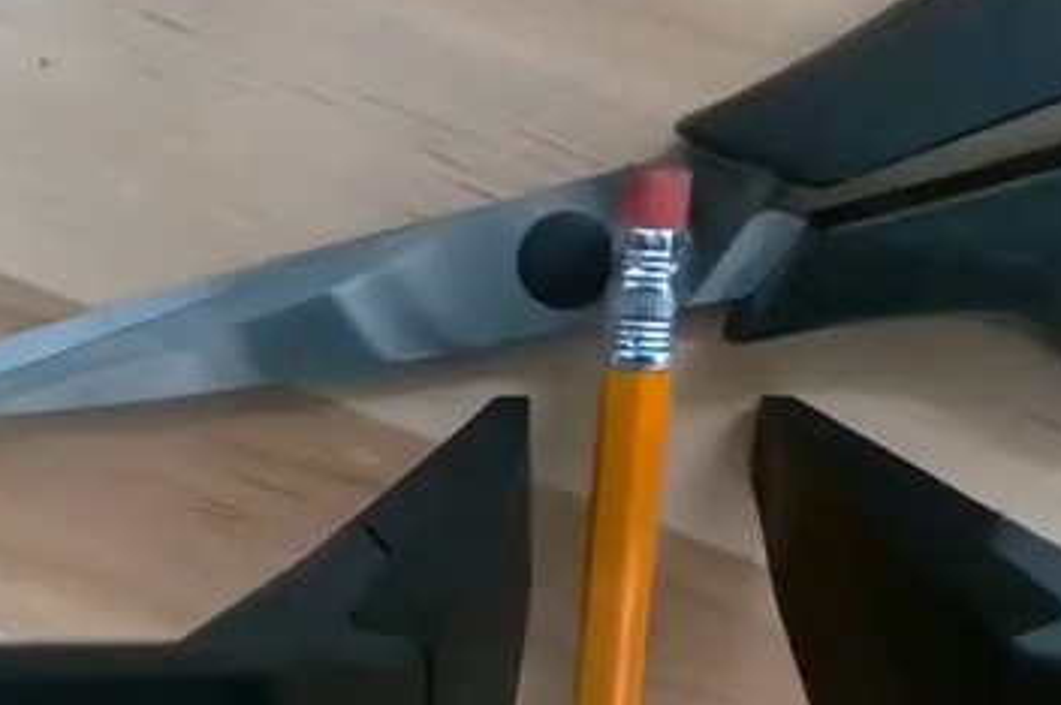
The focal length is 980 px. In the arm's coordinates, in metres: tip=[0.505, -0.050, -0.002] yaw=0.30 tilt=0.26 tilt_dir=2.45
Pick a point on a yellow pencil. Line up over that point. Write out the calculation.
Yellow pencil: pixel (625, 564)
Where the gripper would land: (660, 432)
Offset right in the image ≈ -0.002 m
Offset up in the image ≈ -0.011 m
Image right, in the arm's axes = (cos(yaw), sin(yaw)) = (cos(0.30), sin(0.30)) = (0.955, 0.296)
Image up, in the arm's axes = (-sin(yaw), cos(yaw)) = (-0.296, 0.955)
Move = offset right * image right + offset up * image up = -0.002 * (0.955, 0.296) + (-0.011) * (-0.296, 0.955) = (0.001, -0.011) m
Goal = tip + move = (0.505, -0.050) + (0.001, -0.011) = (0.506, -0.061) m
Length of the move = sqrt(0.001^2 + (-0.011)^2) = 0.011 m
Lined up already (within 0.02 m)? 0.011 < 0.02, so yes
